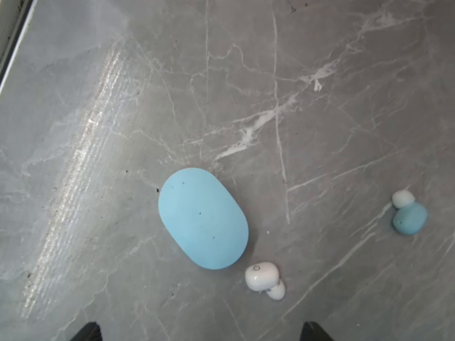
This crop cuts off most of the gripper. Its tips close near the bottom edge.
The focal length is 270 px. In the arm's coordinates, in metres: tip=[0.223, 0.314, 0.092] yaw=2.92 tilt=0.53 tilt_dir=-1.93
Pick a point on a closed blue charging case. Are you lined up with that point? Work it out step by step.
Closed blue charging case: at (204, 218)
Going straight down, the gripper lands at: (188, 273)
Gap right in the image ≈ 0.008 m
Gap up in the image ≈ 0.036 m
Image right, in the arm's axes = (cos(yaw), sin(yaw)) = (cos(2.92), sin(2.92)) = (-0.976, 0.220)
Image up, in the arm's axes = (-sin(yaw), cos(yaw)) = (-0.220, -0.976)
Move = gap right * image right + gap up * image up = 0.008 * (-0.976, 0.220) + 0.036 * (-0.220, -0.976) = (-0.016, -0.033) m
New position = tip + move = (0.223, 0.314) + (-0.016, -0.033) = (0.207, 0.281) m
Length of the move = sqrt((-0.016)^2 + (-0.033)^2) = 0.037 m
Lined up (within 0.02 m)? 0.037 >= 0.02, so no
